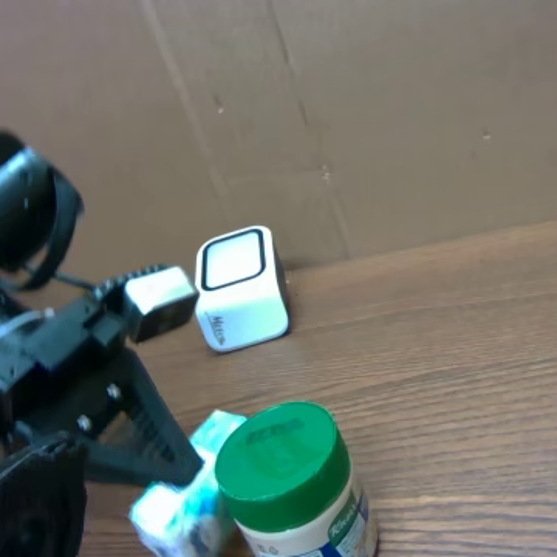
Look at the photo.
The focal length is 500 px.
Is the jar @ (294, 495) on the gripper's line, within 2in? no
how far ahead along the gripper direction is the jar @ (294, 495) 9.3cm
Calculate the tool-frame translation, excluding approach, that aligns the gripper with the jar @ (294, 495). 2.6cm to the left / 11.3cm down
